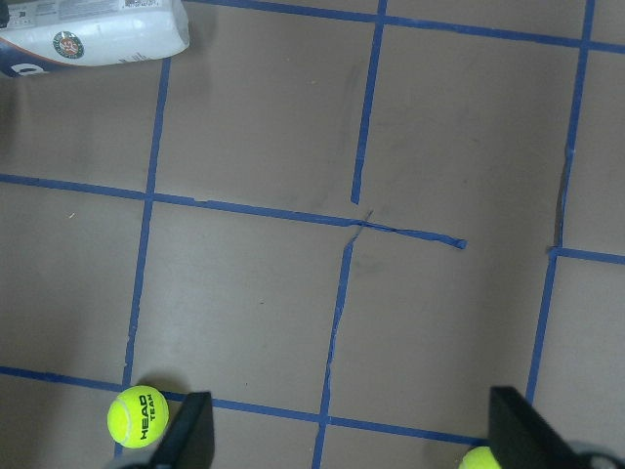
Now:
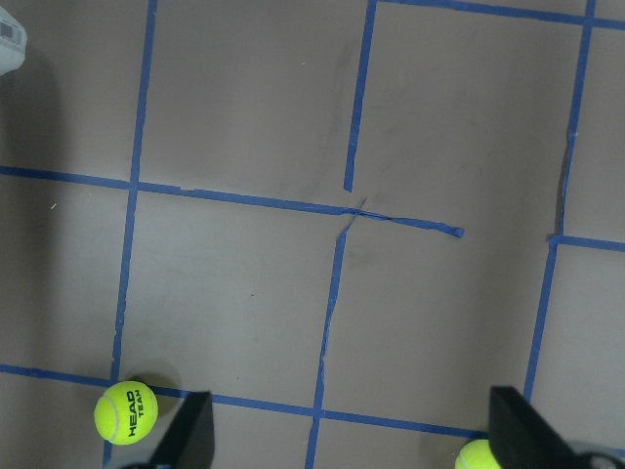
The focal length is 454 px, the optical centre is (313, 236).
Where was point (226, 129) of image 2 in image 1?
[238, 143]
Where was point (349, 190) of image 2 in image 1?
[356, 202]
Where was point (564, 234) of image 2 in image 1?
[563, 246]
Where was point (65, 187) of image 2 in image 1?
[83, 197]
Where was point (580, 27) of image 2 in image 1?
[577, 50]
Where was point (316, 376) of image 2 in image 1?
[323, 383]
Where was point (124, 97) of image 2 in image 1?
[142, 112]
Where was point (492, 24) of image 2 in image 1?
[493, 46]
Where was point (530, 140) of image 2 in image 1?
[530, 156]
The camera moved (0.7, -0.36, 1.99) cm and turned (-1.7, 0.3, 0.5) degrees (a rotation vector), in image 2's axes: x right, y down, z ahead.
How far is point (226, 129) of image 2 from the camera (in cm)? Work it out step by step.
In image 1: (238, 143)
Lens distortion: small
With the camera's turn undone = (238, 143) rotated by (1.7, -0.3, -0.5) degrees = (234, 129)
Shift in x = 234 - 226 = 8 px, too small to triangulate
Depth: about 51.2 cm
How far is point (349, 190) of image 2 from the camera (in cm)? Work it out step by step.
In image 1: (356, 202)
Lens distortion: small
With the camera's turn undone = (356, 202) rotated by (1.7, -0.3, -0.5) degrees = (353, 188)
Shift in x = 353 - 349 = 4 px, too small to triangulate
Depth: about 51.3 cm
